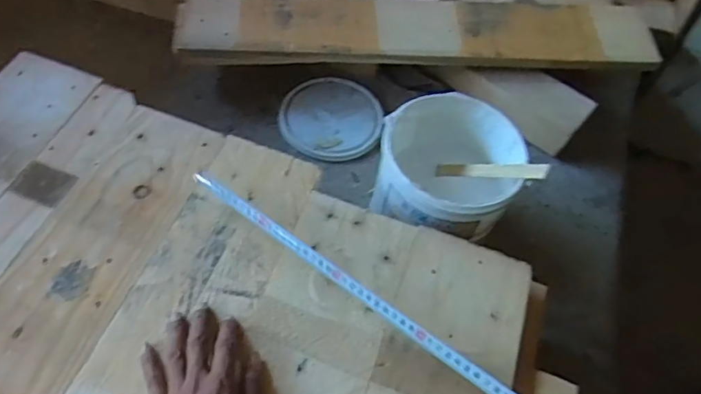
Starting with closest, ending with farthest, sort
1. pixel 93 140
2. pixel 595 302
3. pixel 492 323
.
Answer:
pixel 492 323 < pixel 93 140 < pixel 595 302

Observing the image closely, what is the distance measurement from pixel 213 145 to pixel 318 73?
36.7 cm

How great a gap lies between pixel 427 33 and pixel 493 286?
504 mm

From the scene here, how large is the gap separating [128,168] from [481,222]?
44.7 centimetres

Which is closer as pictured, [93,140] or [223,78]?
[93,140]

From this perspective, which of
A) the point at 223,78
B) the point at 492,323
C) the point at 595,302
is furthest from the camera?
the point at 223,78

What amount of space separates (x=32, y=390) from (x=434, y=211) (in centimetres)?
46.6

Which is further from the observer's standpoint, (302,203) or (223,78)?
(223,78)

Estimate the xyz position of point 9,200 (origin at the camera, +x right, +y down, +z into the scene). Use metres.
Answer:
(-0.402, 0.004, 0.612)

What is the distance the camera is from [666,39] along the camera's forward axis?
1.07 metres

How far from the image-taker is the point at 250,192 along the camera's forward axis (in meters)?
0.65

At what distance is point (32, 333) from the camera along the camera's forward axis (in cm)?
53.4

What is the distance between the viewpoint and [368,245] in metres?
0.63

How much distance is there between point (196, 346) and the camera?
515mm

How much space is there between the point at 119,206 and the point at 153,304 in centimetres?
13.3

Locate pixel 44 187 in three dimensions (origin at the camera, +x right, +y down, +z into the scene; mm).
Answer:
(-367, -12, 624)

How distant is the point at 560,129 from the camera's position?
3.018ft

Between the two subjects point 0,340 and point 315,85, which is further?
point 315,85

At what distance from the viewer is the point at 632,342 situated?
109.5 cm

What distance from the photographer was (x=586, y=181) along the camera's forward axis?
95.2 centimetres

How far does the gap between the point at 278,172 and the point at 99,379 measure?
0.30 m

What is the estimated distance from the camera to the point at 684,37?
3.506ft

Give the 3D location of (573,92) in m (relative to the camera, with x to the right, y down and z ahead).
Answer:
(0.368, -0.176, 0.916)
